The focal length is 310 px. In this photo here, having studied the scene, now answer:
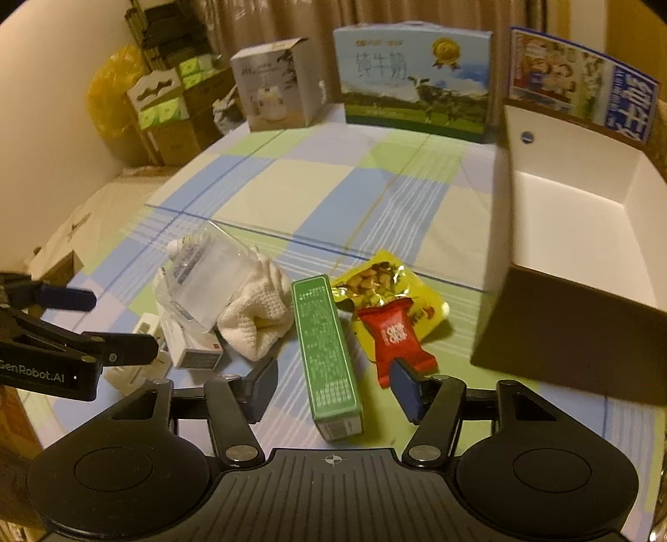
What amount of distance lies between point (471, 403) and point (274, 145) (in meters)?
0.575

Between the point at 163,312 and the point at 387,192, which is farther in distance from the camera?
the point at 387,192

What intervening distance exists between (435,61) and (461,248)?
0.333m

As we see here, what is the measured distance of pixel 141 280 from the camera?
359 millimetres

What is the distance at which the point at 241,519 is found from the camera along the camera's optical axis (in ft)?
0.128

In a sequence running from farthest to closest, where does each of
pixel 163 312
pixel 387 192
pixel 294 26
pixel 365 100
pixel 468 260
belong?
pixel 294 26 > pixel 365 100 > pixel 387 192 > pixel 468 260 > pixel 163 312

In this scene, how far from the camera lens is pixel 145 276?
36.2 centimetres

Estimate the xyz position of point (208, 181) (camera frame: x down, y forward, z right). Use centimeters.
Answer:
(-19.0, 49.6, -21.9)

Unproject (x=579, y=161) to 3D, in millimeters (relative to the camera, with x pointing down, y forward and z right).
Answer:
(-188, 325, 364)

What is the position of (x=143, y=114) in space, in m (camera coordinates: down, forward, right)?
(-0.728, 0.974, -0.791)

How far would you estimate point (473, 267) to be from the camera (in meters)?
0.299

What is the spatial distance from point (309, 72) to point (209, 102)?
77.7 cm

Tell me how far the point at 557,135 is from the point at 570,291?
342 mm

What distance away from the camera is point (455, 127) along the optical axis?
1.530 ft

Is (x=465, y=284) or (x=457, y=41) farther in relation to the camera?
(x=457, y=41)

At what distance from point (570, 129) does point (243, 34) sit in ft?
5.828

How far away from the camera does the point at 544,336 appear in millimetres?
170

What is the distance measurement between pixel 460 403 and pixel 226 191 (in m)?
0.476

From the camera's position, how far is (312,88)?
1.829 feet

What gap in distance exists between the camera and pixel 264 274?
0.258m

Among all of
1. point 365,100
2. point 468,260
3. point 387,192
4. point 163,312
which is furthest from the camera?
point 365,100

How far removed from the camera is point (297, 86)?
0.502 meters

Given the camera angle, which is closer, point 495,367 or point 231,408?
point 231,408
